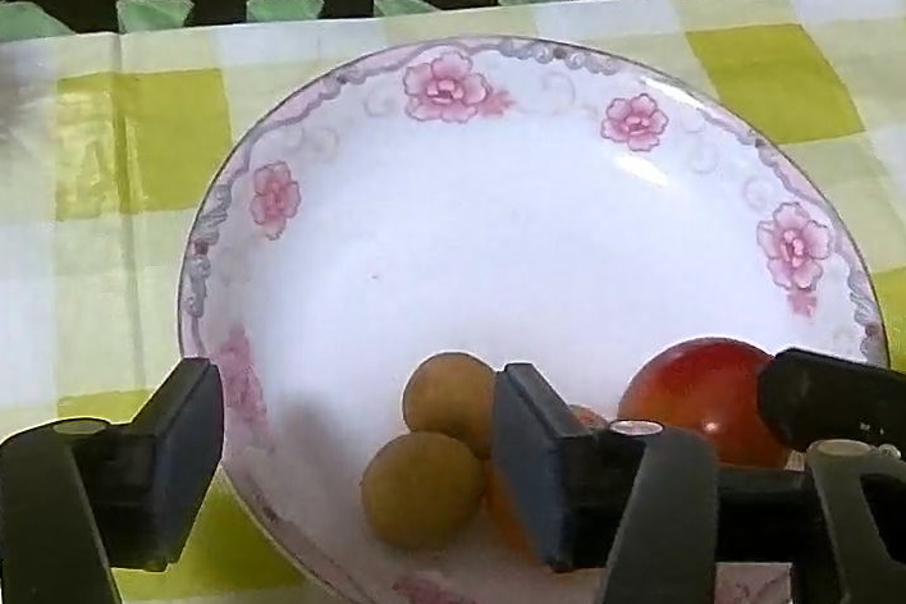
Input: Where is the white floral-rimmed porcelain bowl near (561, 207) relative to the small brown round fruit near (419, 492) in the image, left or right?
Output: Right
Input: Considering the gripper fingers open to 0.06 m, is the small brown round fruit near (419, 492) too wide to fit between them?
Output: No
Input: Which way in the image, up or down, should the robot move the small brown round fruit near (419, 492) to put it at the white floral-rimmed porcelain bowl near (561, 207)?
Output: Up
